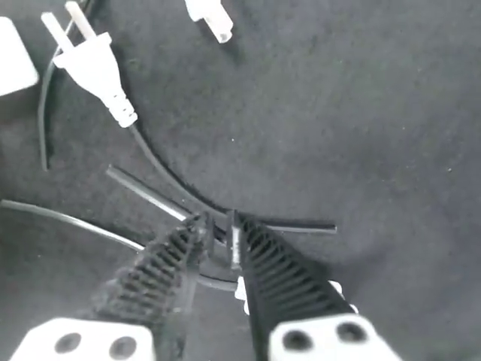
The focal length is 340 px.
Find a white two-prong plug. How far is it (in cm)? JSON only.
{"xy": [89, 62], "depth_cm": 14.5}
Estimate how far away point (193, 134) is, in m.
0.17
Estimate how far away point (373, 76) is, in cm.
16.2
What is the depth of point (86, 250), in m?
0.20
